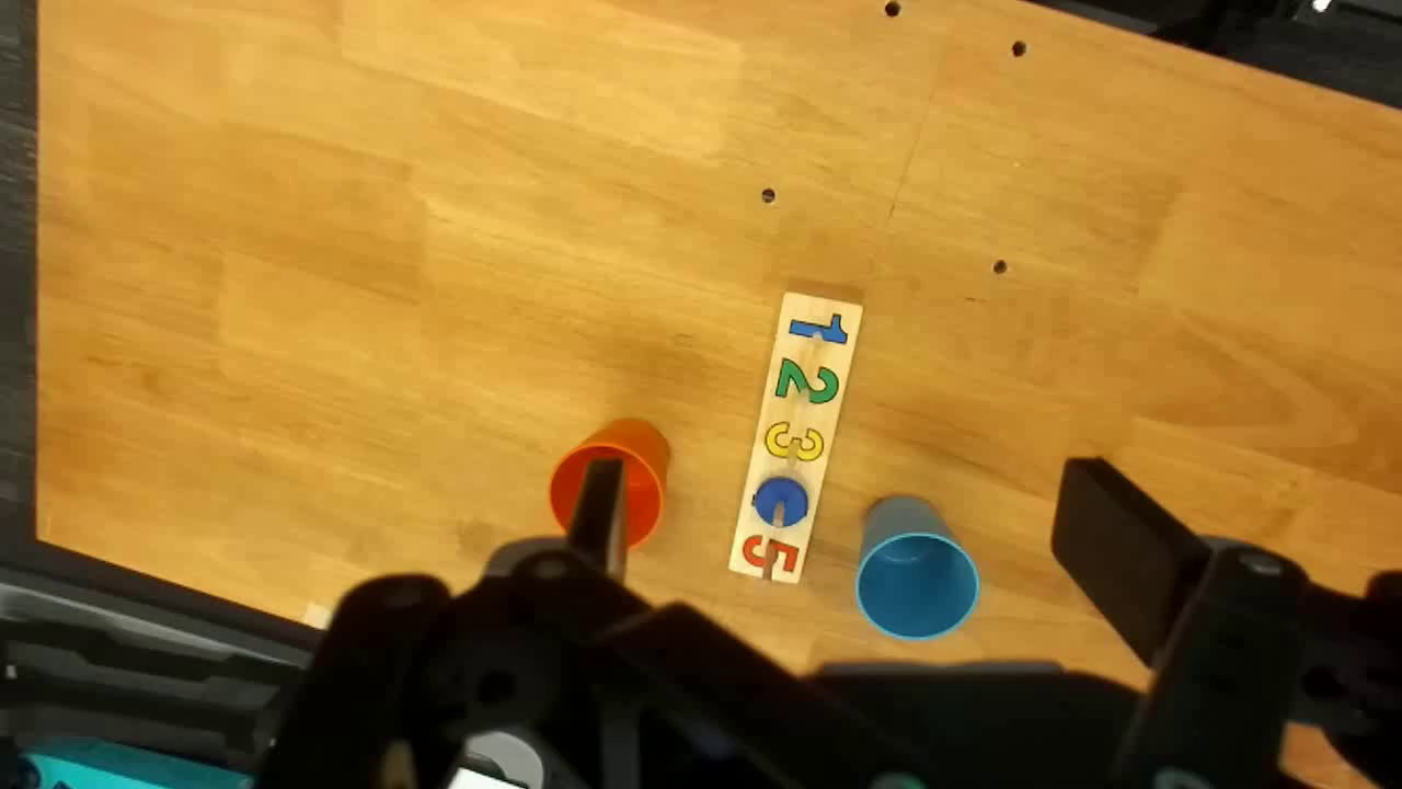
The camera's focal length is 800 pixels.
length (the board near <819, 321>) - 8.4 in
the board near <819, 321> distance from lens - 21.7 in
